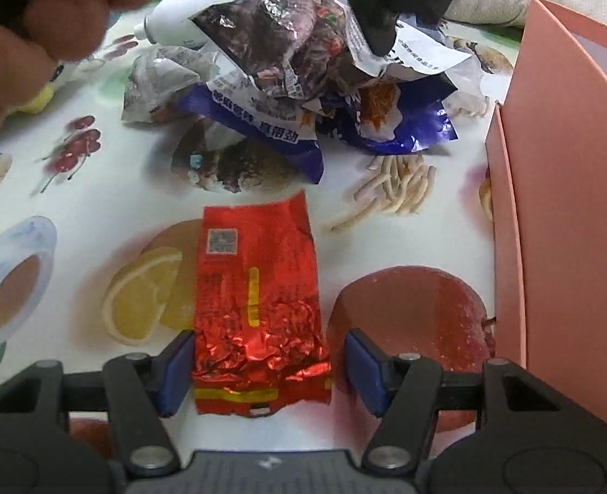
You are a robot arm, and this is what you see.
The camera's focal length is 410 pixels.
which farther the point at (126, 341) or the point at (407, 87): the point at (407, 87)
crumpled red foil sachet (x, y): (260, 305)
